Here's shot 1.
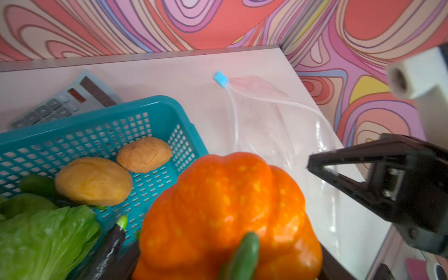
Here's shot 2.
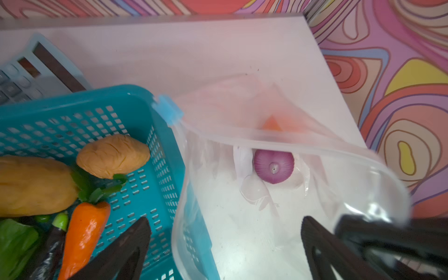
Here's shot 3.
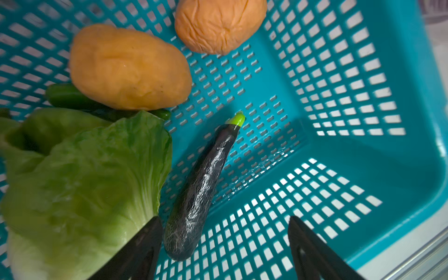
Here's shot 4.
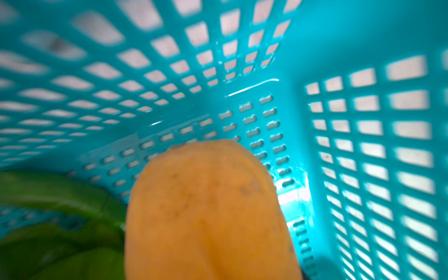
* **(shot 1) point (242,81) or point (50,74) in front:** point (50,74)
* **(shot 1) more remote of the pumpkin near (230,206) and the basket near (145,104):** basket
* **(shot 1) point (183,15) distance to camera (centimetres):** 39.4
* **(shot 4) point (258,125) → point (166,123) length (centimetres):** 6.6
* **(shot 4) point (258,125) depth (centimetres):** 11.4
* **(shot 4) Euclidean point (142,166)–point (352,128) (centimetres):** 13.5
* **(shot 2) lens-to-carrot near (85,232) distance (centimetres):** 19.2
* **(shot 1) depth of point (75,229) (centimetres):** 19.8
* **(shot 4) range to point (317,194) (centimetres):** 12.7
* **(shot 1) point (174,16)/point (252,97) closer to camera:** point (174,16)
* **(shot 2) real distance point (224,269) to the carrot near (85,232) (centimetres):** 21.4
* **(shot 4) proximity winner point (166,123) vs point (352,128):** point (352,128)
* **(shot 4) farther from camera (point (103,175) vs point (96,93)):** point (103,175)
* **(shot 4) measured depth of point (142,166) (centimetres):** 11.9
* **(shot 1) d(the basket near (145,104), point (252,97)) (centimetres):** 33.0
